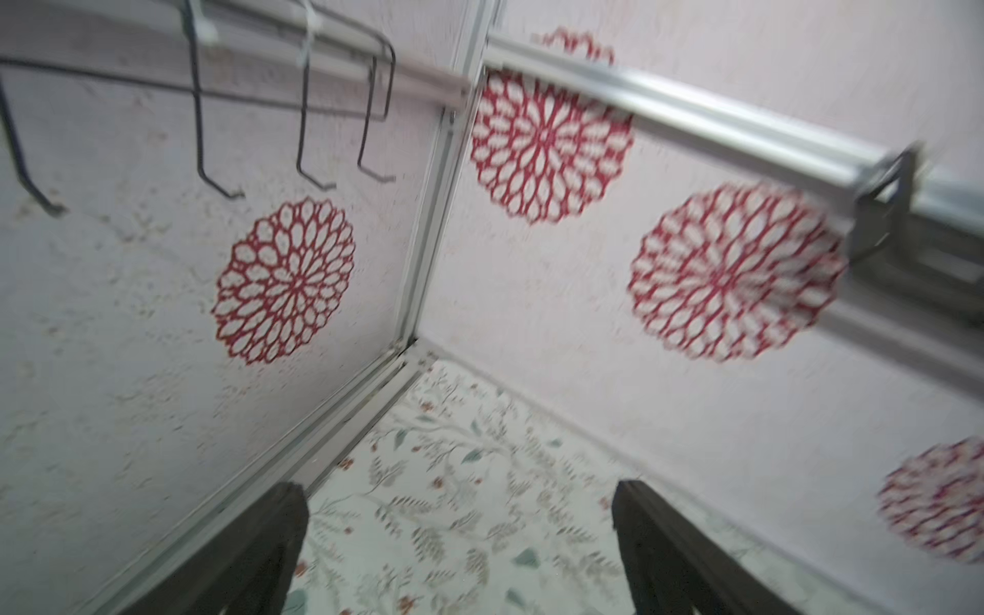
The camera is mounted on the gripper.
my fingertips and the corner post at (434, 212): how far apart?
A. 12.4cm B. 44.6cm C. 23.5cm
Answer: B.
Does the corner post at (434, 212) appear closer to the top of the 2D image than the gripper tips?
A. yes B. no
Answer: A.
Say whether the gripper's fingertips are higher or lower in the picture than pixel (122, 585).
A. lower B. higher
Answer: B.
